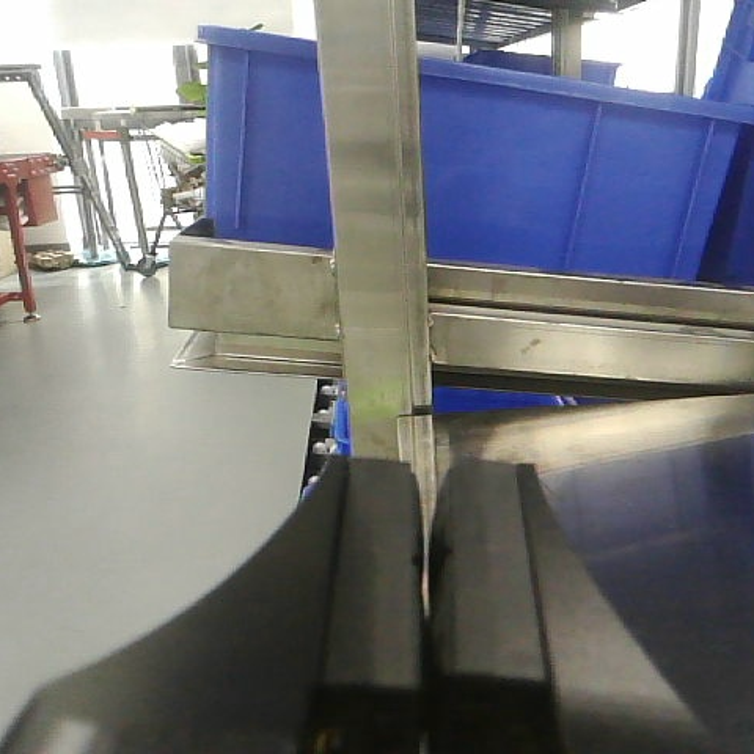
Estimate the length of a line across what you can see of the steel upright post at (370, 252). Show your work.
True size ≈ 5.9 cm
Edge pixels: (337, 255), (424, 249)
Size in pixels = √((424 - 337)² + (255 - 249)²) = 87 px
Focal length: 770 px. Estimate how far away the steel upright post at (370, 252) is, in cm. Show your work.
Depth = focal length × true size / size in pixels = 770 × 5.9 / 87 = 52.2 cm
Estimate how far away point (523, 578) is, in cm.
8.6
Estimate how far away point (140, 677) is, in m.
0.065
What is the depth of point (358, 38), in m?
0.471
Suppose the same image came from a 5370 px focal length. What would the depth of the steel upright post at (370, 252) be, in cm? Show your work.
Depth = focal length × true size / size in pixels = 5370 × 5.9 / 87 = 364.2 cm
